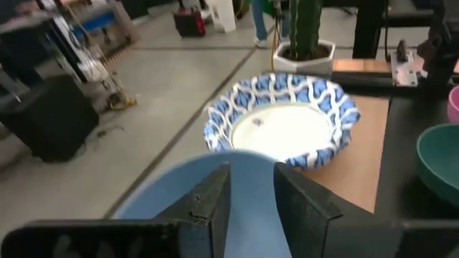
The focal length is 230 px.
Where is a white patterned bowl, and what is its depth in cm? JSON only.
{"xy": [292, 93], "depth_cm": 33.5}
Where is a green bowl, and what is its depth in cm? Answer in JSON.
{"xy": [437, 146], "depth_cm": 38.3}
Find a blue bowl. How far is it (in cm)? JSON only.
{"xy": [254, 179], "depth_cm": 20.1}
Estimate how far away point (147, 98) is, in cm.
264.4
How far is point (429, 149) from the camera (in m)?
0.378
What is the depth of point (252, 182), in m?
0.203
